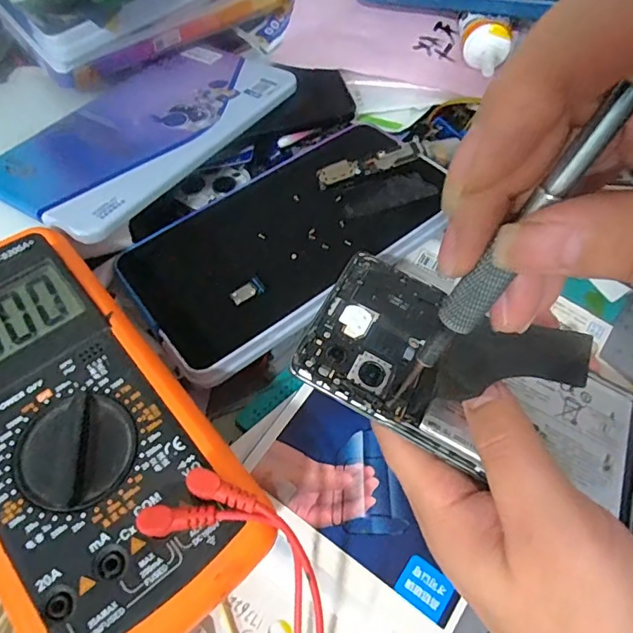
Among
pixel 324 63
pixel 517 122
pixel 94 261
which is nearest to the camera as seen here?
pixel 517 122

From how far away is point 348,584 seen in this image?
0.680ft

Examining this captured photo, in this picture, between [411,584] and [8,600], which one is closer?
[8,600]

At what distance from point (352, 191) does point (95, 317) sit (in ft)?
0.54

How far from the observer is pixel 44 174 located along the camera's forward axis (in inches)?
10.61

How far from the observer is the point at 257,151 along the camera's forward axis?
33.3 cm

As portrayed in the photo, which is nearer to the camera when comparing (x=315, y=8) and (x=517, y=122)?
(x=517, y=122)

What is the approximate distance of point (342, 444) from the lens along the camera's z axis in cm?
23.6

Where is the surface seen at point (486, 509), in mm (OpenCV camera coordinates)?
(59, 67, 172)

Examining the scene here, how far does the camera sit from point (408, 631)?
0.20m

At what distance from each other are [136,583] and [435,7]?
394 mm

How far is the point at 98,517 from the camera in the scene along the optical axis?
167mm

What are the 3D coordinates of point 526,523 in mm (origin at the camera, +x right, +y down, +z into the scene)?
(66, 66, 157)

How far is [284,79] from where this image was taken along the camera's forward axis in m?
0.33

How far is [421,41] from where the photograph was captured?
35.8 cm

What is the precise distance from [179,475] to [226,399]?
94 millimetres

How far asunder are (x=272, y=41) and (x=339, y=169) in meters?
0.14

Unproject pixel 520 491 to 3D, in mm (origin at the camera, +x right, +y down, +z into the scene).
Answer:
(66, 57, 161)

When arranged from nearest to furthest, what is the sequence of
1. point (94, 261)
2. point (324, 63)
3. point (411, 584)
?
point (411, 584) < point (94, 261) < point (324, 63)

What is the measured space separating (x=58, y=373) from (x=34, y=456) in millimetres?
35

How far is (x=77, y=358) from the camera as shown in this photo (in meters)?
0.20

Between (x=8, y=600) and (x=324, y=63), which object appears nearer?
(x=8, y=600)

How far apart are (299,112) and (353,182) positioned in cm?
7.2
